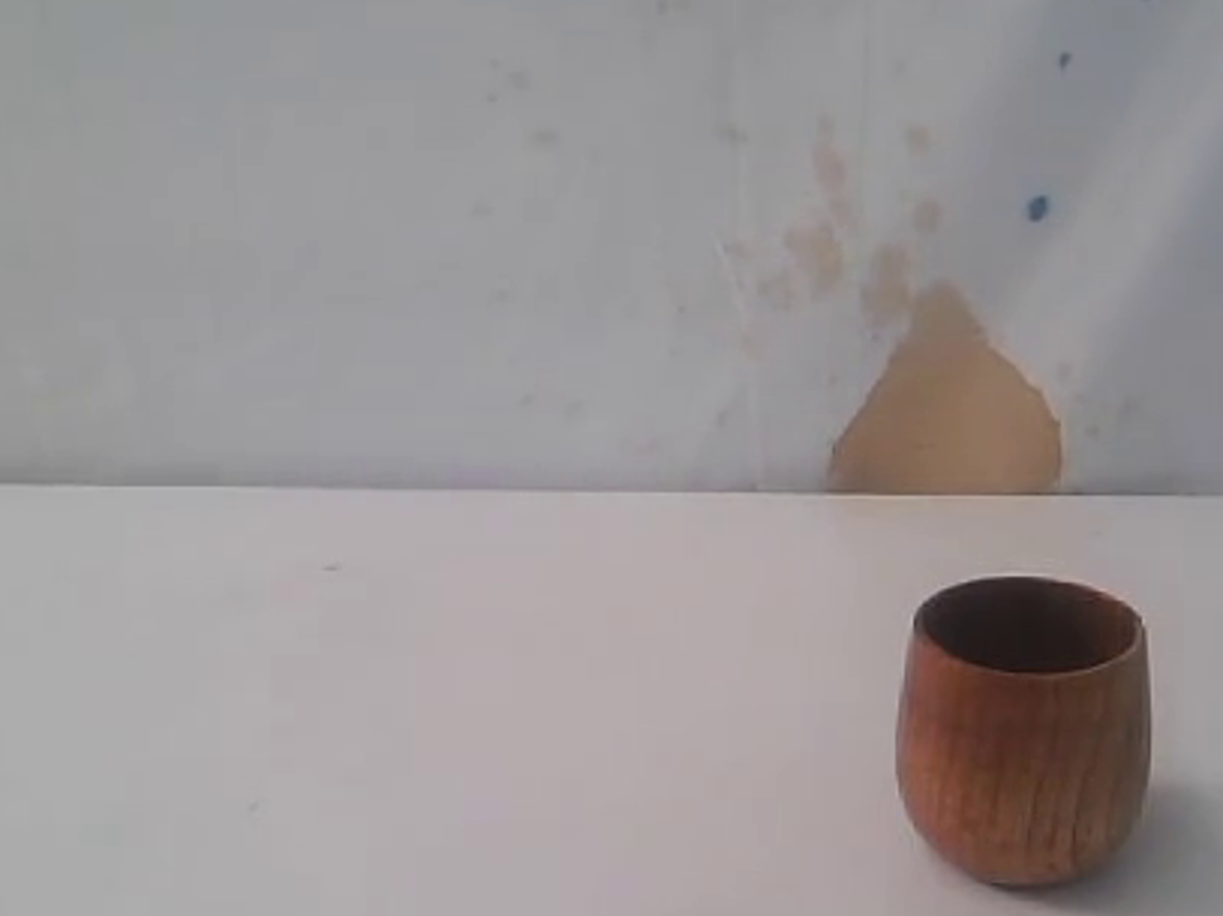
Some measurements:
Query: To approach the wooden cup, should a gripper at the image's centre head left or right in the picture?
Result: Right.
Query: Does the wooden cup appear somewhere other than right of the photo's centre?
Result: No.
